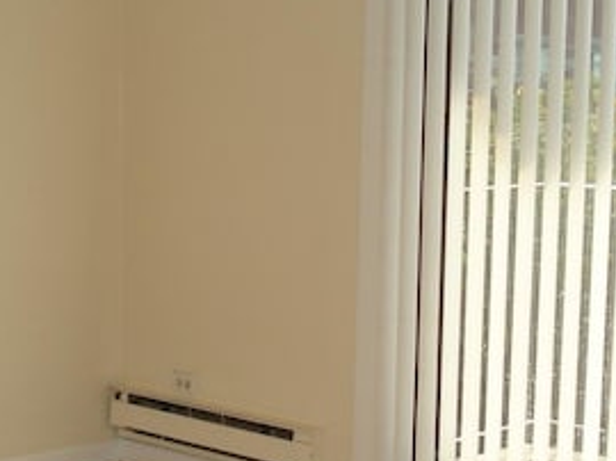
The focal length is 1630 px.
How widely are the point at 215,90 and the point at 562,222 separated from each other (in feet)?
4.81

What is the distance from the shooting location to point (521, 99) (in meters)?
4.89

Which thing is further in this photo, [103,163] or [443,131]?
[103,163]

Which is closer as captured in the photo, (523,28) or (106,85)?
(523,28)

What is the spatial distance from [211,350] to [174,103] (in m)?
0.89

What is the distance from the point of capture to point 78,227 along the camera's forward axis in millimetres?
5936

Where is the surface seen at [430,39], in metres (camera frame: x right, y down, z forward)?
(0.38, -0.59, 5.09)

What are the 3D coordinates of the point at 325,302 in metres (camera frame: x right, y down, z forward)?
(0.06, 0.24, 5.45)

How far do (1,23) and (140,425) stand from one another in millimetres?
1538

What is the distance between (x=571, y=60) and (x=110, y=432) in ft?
7.75

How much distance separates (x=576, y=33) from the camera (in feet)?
15.6

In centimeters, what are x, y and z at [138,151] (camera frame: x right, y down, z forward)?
(-62, -29, 600)

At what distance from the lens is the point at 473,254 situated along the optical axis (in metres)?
4.99

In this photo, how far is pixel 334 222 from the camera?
5.40m

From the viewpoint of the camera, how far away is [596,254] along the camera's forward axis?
4.73m

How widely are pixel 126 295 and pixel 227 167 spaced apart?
716 millimetres

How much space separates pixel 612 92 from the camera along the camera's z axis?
4.70 metres

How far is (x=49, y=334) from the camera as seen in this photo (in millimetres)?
5873

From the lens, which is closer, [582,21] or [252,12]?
[582,21]

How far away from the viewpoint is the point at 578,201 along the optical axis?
187 inches

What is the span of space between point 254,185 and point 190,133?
13.9 inches
